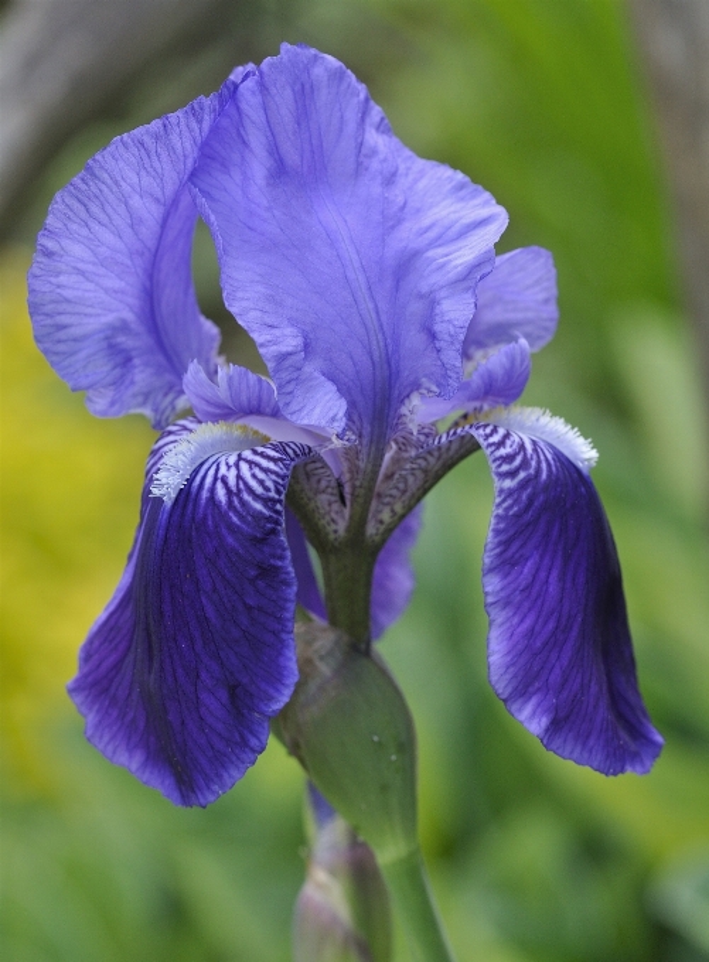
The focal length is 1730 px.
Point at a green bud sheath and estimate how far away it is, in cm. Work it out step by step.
Position in the image: (355, 739)
Endpoints: (310, 623), (401, 858)
Size in pixels = √((401 - 310)² + (858 - 623)²) = 252 px
True size ≈ 3.8 cm
Distance = focal length · true size / size in pixels = 1730 · 3.8 / 252 = 26.1 cm
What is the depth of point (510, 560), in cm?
24.5
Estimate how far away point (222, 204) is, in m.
0.254
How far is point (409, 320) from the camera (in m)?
0.261
